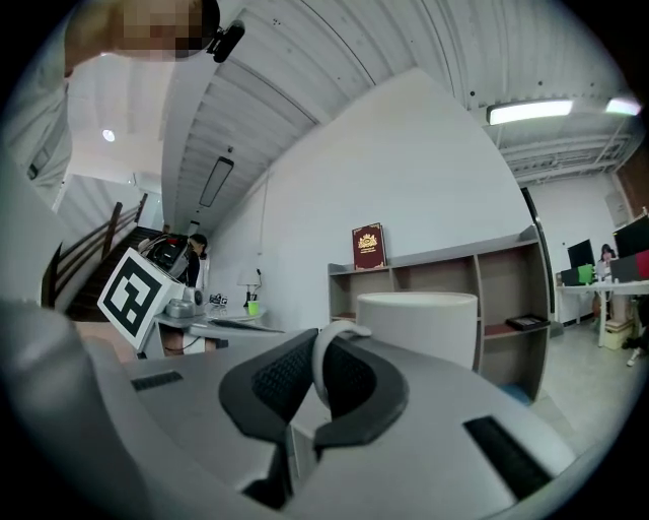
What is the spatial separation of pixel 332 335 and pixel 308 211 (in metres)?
1.14

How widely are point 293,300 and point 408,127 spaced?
55.01 inches

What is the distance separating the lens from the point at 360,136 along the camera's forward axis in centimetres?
92.9

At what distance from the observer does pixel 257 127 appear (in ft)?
4.46

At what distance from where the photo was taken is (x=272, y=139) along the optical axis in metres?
1.55

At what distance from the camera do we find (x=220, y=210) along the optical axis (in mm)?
2842

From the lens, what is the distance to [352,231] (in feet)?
2.62

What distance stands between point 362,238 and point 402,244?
0.19 metres

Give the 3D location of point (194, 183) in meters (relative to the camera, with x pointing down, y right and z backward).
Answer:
(-1.242, -2.181, -1.963)

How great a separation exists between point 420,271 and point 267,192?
180.0 centimetres

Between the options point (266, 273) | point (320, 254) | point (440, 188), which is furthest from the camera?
point (266, 273)

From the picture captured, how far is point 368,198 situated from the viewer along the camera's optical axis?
2.721ft

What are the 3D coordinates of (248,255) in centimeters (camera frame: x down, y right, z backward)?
(-2.4, -92.0, -176.0)

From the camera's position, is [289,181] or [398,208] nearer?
[398,208]

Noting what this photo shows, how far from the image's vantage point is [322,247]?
99.9 cm

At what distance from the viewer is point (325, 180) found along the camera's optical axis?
42.87 inches

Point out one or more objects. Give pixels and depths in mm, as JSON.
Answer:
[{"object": "handle", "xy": [317, 361], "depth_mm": 92}]

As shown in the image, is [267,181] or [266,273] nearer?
[266,273]
